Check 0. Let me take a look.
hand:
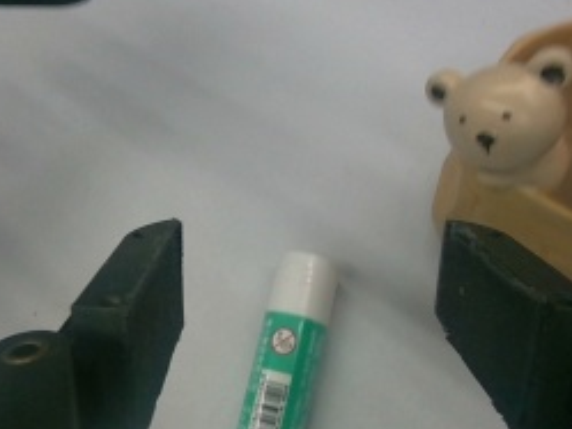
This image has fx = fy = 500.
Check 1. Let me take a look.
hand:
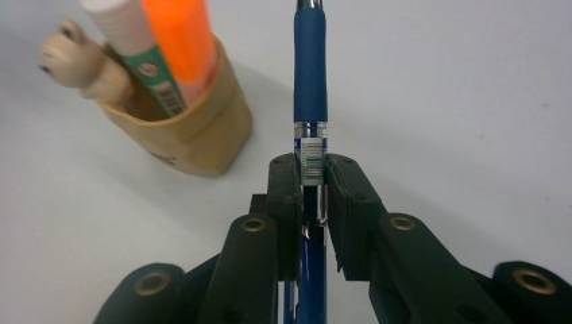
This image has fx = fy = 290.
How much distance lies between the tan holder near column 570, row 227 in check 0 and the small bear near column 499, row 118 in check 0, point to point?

It comes to 38 mm.

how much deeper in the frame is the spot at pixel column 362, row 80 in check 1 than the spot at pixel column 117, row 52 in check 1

Estimated 60 mm.

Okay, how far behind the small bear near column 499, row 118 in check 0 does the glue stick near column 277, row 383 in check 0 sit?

My estimate is 60 mm.

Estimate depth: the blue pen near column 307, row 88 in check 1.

It's 83 mm away.

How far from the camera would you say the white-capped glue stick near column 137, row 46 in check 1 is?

About 146 mm.

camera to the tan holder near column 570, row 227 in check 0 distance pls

I'd say 131 mm.

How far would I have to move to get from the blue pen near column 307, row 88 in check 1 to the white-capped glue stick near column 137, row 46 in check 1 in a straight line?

Best guess: 108 mm.

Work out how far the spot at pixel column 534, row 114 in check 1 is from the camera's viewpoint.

Close to 195 mm.

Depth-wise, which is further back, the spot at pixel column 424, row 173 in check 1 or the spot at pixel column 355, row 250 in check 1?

I'd go with the spot at pixel column 424, row 173 in check 1.

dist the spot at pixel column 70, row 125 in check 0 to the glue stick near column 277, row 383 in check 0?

Estimated: 198 mm.

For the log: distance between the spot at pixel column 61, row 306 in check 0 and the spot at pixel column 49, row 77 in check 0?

I get 151 mm.

